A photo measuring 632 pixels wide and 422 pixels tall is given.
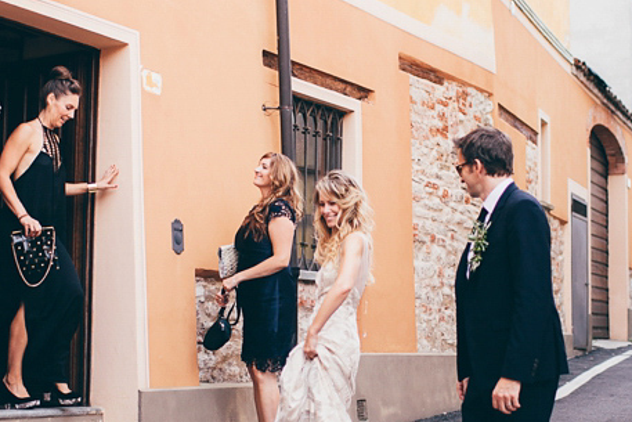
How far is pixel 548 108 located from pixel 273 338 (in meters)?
9.63

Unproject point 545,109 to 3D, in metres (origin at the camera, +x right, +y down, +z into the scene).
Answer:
(3.21, -1.41, 15.53)

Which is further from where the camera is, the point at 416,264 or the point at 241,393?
the point at 416,264

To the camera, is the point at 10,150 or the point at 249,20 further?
the point at 249,20

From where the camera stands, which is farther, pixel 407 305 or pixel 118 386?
pixel 407 305

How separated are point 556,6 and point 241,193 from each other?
33.3 ft

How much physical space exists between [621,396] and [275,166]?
5967 millimetres

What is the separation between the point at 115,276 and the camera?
7.09 m

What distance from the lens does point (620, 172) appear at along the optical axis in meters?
21.3

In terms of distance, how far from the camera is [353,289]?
17.6 feet

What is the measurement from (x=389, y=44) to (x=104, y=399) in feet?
15.7

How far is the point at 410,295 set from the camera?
1056 centimetres

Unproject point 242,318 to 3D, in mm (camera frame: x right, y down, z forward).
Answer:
(-519, 765, 7848)

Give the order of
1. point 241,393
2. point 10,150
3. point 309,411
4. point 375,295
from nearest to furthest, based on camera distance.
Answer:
point 309,411 → point 10,150 → point 241,393 → point 375,295

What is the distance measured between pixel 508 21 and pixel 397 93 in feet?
11.8

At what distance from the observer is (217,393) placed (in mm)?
7609

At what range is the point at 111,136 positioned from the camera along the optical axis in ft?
23.6

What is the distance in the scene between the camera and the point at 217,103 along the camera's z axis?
7964mm

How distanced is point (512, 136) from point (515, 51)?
110 centimetres

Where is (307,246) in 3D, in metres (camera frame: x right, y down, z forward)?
(-0.07, 0.31, 9.42)

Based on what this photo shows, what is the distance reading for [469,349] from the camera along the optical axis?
14.5 ft

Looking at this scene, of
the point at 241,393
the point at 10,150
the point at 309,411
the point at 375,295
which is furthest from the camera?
the point at 375,295

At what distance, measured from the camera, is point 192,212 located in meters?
7.62
